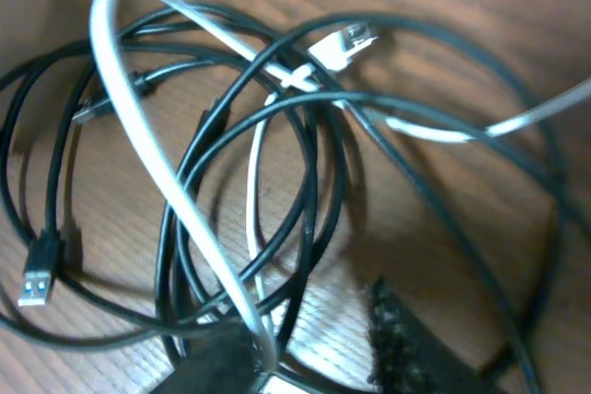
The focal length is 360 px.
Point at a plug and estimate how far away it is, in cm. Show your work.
Position in the image: (42, 266)
Opposite edges: (35, 304), (49, 231)
Apparent size = sqrt((49 - 35)^2 + (304 - 231)^2) = 74 px
Actual size ≈ 3.5 cm
Distance = focal length * actual size / apparent size = 360 * 3.5 / 74 = 17.0 cm
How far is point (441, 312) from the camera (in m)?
0.131
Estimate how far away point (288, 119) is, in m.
0.151
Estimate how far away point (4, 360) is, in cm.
17.5
